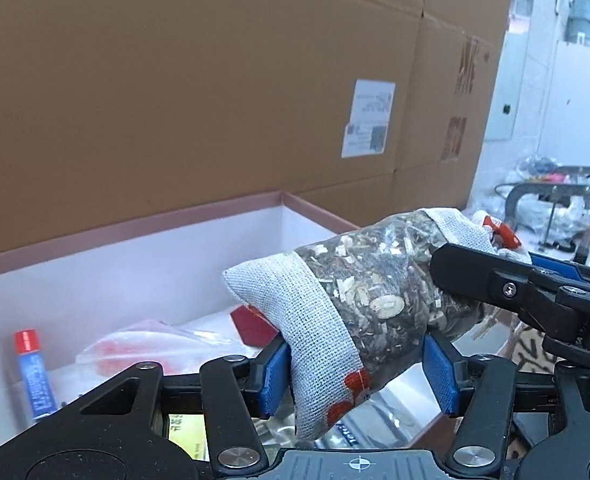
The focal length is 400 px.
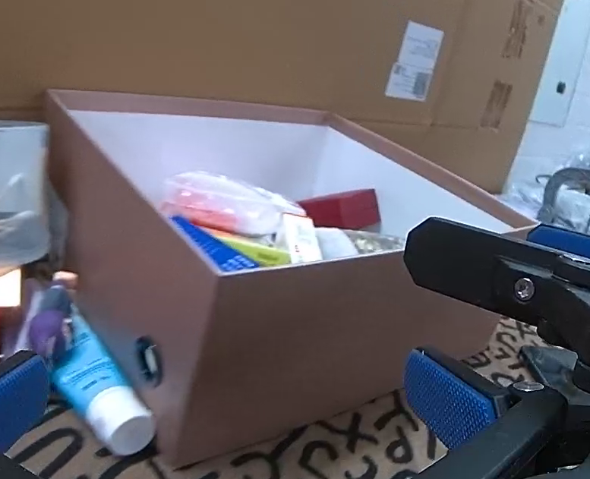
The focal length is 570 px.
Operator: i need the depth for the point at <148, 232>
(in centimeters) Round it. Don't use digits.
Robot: twenty-six centimetres
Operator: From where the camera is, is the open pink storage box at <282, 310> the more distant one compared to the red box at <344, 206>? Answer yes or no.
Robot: no
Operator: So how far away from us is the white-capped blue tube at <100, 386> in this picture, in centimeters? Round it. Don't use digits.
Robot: twenty-eight centimetres
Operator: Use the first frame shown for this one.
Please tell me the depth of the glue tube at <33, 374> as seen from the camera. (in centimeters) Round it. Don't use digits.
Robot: twenty-two centimetres
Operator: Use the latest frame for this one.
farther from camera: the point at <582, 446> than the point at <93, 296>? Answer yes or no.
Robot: no
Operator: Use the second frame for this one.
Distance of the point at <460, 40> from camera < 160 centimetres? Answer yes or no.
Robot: yes
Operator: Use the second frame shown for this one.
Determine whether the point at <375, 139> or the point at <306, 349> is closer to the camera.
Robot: the point at <306, 349>
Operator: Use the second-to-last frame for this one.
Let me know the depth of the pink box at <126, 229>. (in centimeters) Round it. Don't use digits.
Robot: thirty-one centimetres
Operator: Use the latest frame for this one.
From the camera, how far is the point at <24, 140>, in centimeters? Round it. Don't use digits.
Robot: thirty centimetres
